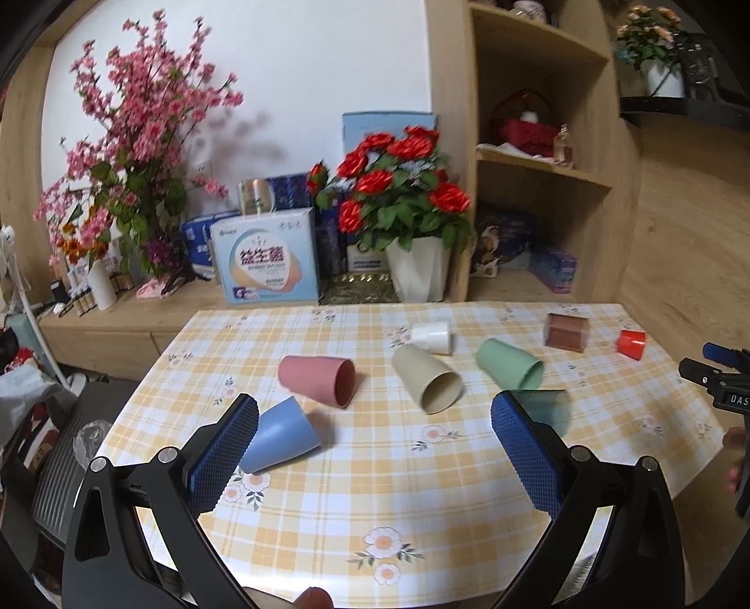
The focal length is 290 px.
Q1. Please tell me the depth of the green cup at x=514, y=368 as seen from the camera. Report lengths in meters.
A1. Looks like 0.381 m.

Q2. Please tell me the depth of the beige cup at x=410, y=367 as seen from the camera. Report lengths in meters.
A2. Looks like 0.407 m.

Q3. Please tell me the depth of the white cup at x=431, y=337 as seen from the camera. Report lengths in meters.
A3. Looks like 0.481 m.

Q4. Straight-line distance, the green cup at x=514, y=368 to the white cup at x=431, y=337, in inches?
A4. Around 6.0 in, point to point.

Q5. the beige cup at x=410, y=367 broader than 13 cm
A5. no

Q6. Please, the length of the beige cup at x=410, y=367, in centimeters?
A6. Roughly 11.9 cm at its longest.

